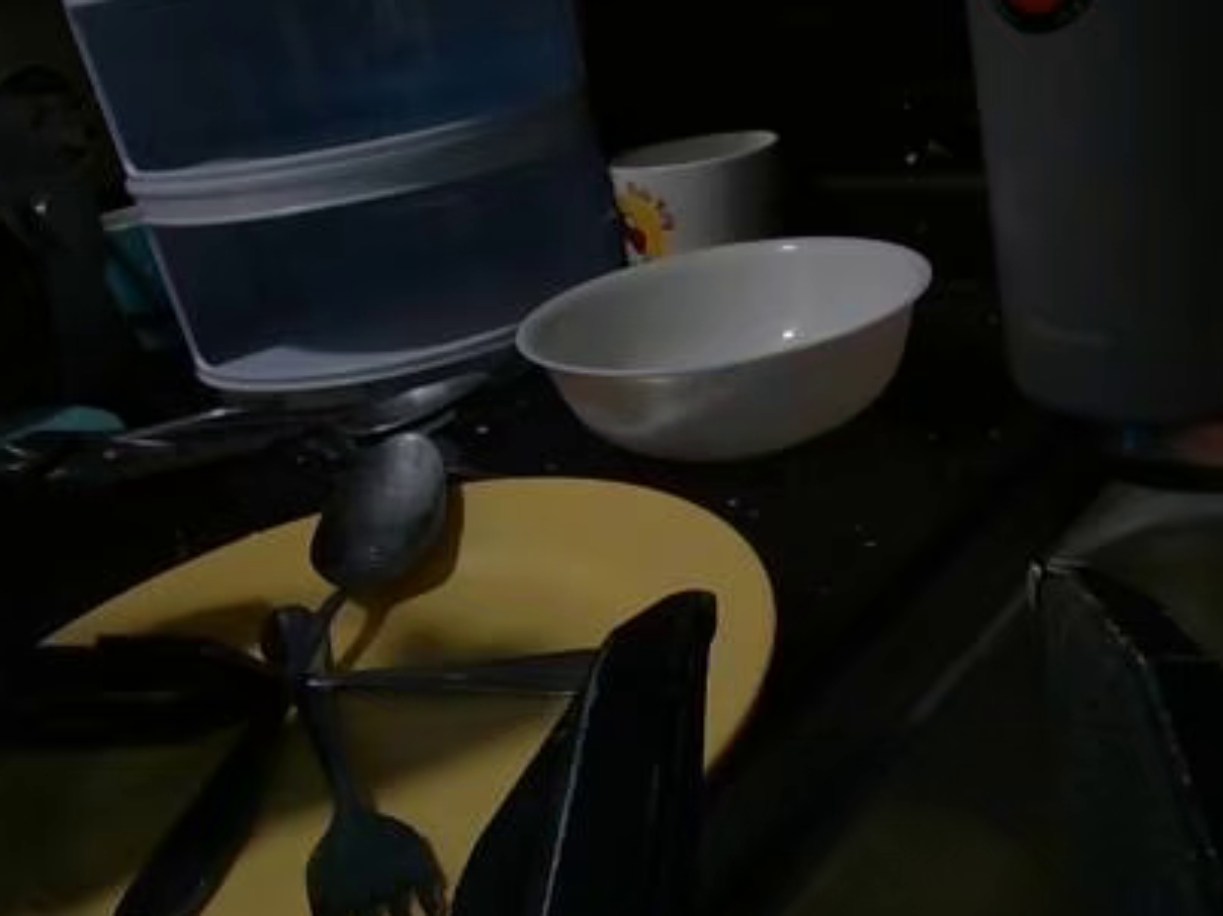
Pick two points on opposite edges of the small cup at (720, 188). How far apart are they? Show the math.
Actual size ≈ 7.7 cm
Edges: (620, 207), (778, 178)
Size in the image = sqrt((778 - 620)^2 + (207 - 178)^2) = 161 px
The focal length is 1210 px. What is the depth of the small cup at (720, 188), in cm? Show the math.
Depth = focal length * actual size / size in the image = 1210 * 7.7 / 161 = 57.9 cm
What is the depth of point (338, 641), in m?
0.339
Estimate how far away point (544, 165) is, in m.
0.588
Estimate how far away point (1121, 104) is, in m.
0.376
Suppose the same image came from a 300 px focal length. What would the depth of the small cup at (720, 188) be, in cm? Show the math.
Depth = focal length * actual size / size in the image = 300 * 7.7 / 161 = 14.3 cm
